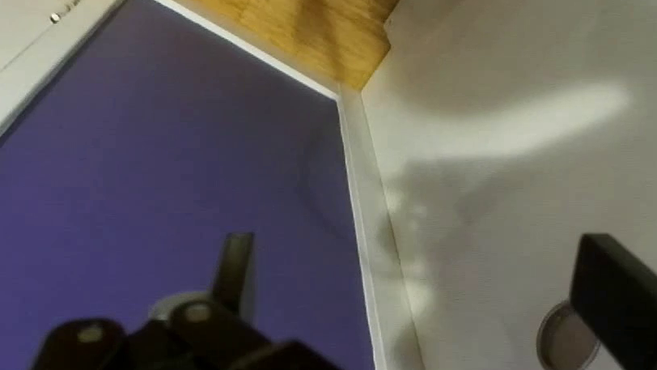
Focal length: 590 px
Compute the depth difference, point (129, 157) minus point (651, 57).
[A] 1.0 inches [B] 1.8 inches [C] 3.3 inches [D] 6.1 inches
[D]
Is point (158, 367) or is point (123, 277) the farther one from the camera?
[A] point (123, 277) [B] point (158, 367)
[A]
In this picture, how far from the camera is point (368, 259)?
[A] 54.9 inches [B] 96.7 inches [C] 31.2 inches
[C]
Work out how far point (464, 99) is from the camera's viewpoint.
[A] 72.5 inches [B] 33.2 inches
[B]
